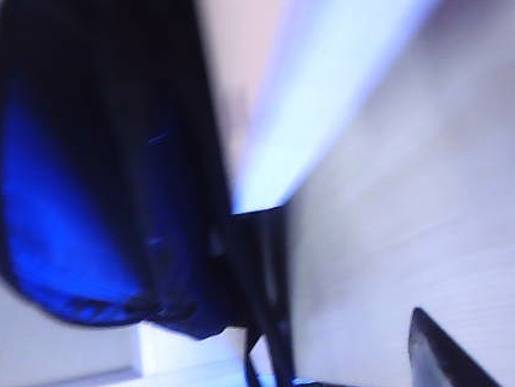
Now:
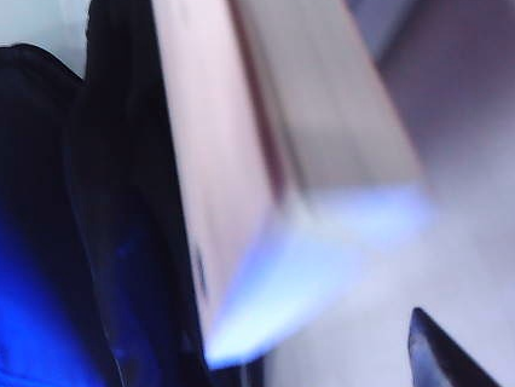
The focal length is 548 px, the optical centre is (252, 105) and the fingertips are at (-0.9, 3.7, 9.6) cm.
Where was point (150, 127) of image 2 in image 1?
[178, 22]
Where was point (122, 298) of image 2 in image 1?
[154, 189]
